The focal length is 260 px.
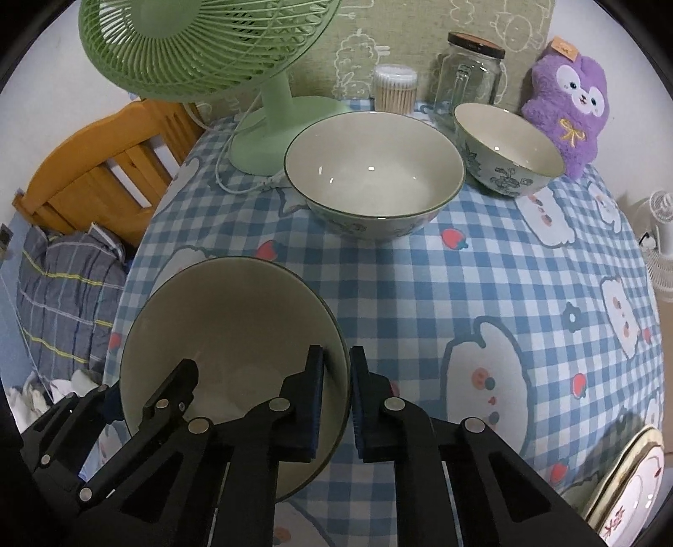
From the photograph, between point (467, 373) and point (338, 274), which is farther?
point (338, 274)

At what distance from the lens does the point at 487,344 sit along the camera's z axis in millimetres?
166

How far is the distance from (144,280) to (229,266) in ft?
0.520

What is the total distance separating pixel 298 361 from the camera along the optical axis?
138 millimetres

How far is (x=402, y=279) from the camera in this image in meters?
0.193

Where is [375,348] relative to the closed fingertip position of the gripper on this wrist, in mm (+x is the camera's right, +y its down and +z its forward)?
(27, 4, 44)

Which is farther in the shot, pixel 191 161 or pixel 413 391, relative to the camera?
pixel 191 161

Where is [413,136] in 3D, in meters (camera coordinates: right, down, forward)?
(0.064, -0.124, 0.178)

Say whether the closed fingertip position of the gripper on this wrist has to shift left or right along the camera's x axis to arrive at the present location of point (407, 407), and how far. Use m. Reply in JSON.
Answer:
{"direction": "right", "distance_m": 0.022}

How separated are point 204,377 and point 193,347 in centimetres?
2.0

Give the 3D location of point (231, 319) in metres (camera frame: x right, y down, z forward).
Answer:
(-0.062, 0.018, 0.147)

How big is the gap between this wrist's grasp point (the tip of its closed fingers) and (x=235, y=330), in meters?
0.066

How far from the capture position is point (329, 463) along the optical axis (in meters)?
0.143

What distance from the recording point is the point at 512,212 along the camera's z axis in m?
0.214

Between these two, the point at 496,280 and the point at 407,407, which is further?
the point at 496,280

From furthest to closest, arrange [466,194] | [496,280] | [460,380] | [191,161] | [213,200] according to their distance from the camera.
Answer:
[191,161] → [213,200] → [466,194] → [496,280] → [460,380]

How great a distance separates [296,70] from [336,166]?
0.774ft

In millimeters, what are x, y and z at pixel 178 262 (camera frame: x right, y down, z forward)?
(-150, -25, 216)

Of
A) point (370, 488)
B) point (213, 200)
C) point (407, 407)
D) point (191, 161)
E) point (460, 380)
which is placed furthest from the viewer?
point (191, 161)

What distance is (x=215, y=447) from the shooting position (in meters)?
0.061

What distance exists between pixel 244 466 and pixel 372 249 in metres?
0.181

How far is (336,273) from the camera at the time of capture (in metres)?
0.200

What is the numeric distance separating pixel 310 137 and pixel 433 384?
0.665 ft

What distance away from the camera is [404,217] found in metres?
0.132

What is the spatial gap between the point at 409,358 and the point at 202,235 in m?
0.215

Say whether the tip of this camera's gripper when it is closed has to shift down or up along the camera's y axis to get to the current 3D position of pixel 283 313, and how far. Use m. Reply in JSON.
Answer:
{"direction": "up", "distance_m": 0.024}

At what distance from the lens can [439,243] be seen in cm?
20.4
